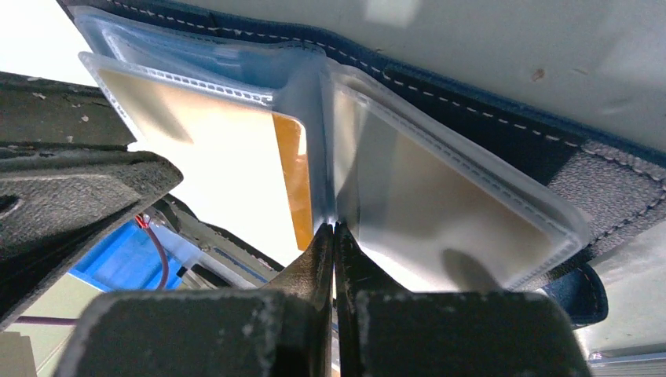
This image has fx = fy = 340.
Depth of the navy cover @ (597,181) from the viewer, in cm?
About 6.4 cm
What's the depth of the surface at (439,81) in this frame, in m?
About 0.069 m
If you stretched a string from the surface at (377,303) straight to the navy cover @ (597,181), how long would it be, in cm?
About 5.7 cm
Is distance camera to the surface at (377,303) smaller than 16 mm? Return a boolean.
False
